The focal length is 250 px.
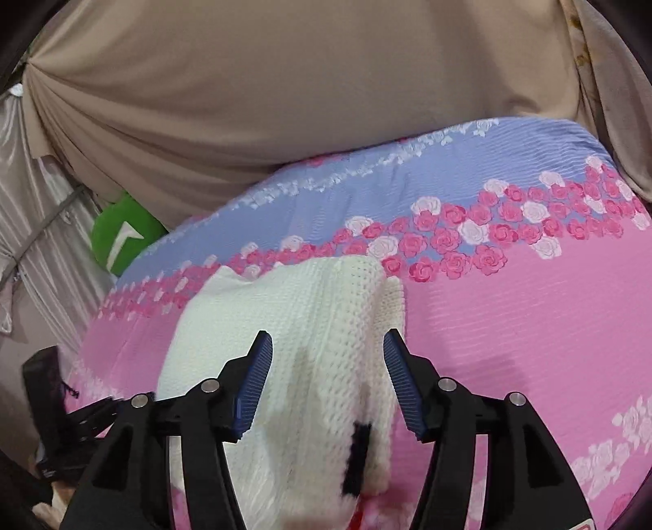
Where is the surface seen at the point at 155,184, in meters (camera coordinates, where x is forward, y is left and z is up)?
(0.616, 0.537, 0.277)

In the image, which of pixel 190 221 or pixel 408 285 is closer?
pixel 408 285

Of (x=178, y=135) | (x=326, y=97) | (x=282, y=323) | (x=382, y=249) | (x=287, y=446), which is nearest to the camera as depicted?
(x=287, y=446)

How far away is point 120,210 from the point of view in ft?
2.179

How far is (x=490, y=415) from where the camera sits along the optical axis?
6.3 centimetres

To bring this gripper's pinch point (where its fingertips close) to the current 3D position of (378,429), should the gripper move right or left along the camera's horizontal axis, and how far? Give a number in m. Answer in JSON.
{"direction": "right", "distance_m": 0.032}

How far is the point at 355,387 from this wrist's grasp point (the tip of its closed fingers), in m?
0.035

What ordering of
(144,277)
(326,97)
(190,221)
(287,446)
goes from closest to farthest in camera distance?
(287,446)
(326,97)
(144,277)
(190,221)

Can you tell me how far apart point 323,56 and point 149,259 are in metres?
0.684

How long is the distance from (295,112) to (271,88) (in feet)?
0.222

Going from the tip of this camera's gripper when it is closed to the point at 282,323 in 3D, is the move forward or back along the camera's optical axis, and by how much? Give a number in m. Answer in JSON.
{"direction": "forward", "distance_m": 0.052}

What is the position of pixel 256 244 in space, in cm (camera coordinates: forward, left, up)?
(40.4, 11.8, 4.7)

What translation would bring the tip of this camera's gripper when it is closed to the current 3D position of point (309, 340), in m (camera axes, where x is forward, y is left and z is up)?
(0.029, 0.013, -0.007)

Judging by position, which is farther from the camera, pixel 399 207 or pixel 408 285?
pixel 399 207

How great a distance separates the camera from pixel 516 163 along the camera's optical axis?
9.67 inches

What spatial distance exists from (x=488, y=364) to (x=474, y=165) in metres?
0.261

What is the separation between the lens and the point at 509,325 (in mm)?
163

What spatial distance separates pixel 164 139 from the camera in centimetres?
45.0

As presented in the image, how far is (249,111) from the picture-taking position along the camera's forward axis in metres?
0.395

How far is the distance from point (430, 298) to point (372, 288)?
0.244 ft

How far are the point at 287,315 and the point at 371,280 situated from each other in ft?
0.219

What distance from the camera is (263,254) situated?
0.374 meters

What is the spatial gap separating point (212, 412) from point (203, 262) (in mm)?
445

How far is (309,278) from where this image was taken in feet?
0.659

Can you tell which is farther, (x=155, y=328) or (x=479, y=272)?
(x=155, y=328)

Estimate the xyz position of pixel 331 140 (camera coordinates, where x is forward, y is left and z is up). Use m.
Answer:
(0.448, -0.008, 0.259)

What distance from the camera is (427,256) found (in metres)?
0.244
